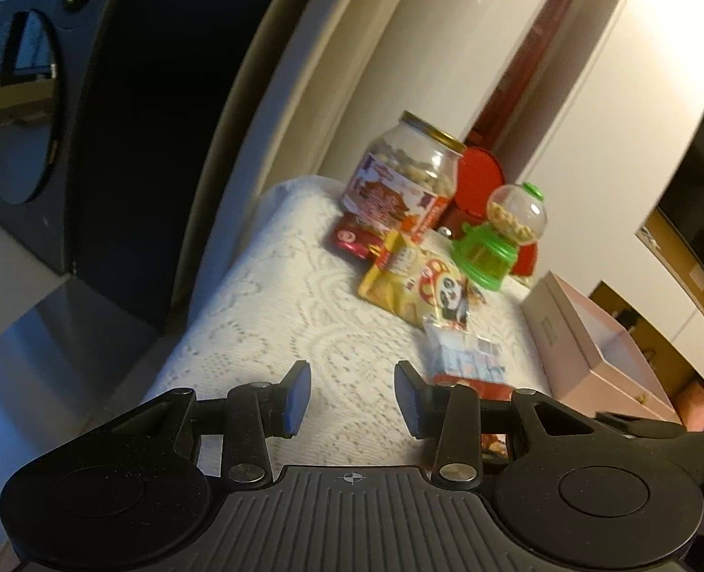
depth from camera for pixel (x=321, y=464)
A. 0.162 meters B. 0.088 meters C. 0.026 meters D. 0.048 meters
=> A.
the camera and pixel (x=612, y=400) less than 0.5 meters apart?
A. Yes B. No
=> A.
